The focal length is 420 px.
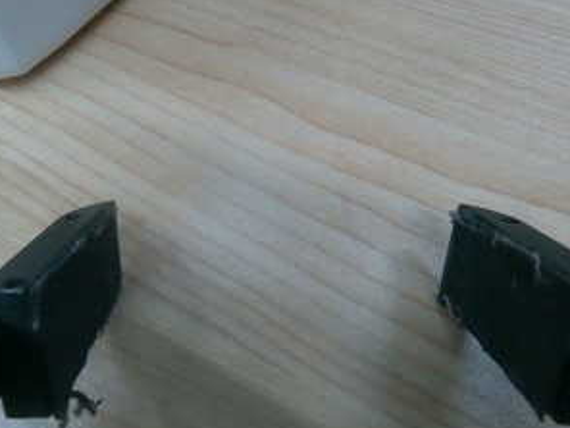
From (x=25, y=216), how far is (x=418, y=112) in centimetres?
11.8

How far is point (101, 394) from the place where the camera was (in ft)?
0.288

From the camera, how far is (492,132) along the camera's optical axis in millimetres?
133

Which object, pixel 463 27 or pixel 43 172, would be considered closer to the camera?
pixel 43 172

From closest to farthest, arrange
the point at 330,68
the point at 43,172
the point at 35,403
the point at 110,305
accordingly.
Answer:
the point at 35,403 < the point at 110,305 < the point at 43,172 < the point at 330,68

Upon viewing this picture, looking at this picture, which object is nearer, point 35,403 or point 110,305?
point 35,403

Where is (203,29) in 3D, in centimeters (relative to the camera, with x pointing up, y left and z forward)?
(6.4, 2.9, 14.3)

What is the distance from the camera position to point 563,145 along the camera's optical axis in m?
0.133

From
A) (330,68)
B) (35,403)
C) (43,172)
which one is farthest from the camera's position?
(330,68)

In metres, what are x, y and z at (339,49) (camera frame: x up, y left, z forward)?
(0.056, -0.018, 0.144)

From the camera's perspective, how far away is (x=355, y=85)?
13.7 centimetres

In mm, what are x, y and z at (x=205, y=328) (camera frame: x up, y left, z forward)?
(-27, 19, 97)

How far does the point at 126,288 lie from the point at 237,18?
0.336 feet

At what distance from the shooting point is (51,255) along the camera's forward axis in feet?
0.203

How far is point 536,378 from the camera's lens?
2.84 inches

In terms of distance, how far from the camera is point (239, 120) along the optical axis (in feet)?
0.413

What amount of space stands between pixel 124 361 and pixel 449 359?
74 millimetres

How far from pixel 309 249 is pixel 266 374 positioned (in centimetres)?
3.2

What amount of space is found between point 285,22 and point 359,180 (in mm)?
68

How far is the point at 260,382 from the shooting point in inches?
3.64

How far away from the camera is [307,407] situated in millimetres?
91

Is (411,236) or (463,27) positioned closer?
(411,236)

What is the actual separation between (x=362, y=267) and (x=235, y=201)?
0.122 feet
